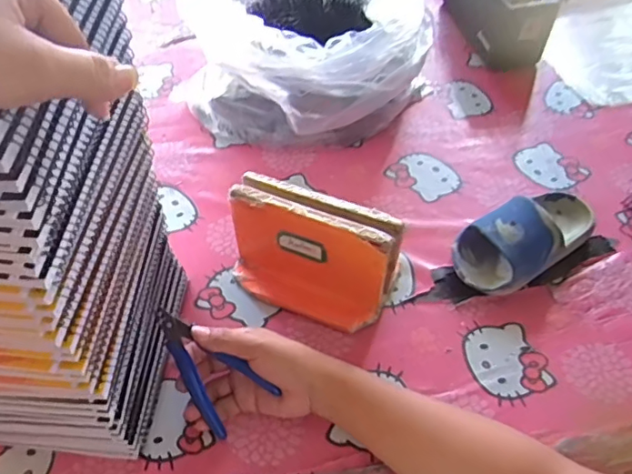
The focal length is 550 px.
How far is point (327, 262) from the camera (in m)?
0.494
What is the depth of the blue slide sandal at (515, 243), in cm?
57.7
